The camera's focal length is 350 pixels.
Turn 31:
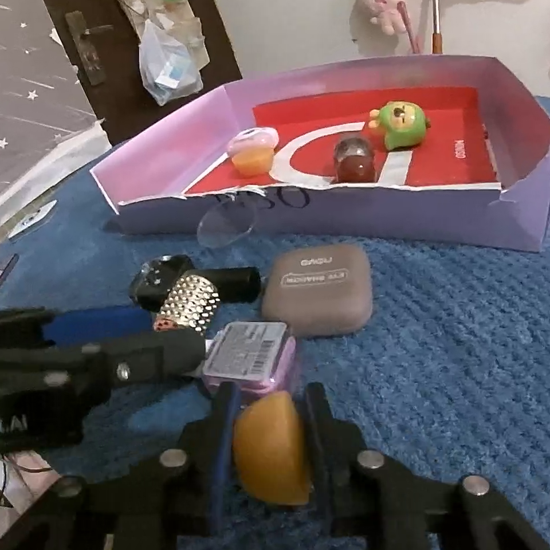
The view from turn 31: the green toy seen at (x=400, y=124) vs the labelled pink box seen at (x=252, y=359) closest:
The labelled pink box.
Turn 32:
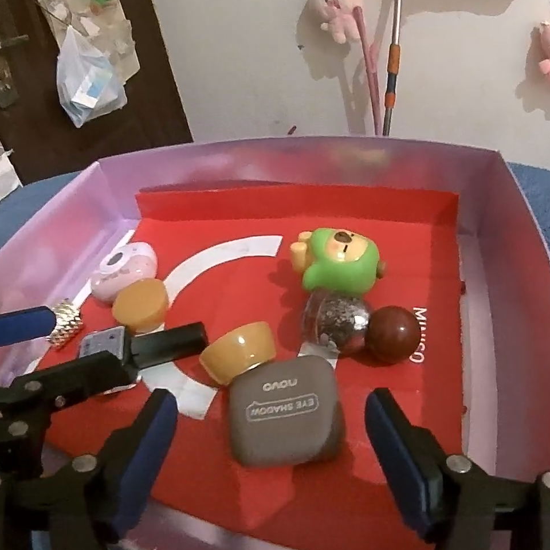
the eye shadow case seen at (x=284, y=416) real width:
47 mm.
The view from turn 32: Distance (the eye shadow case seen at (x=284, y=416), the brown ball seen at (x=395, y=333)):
62 mm.
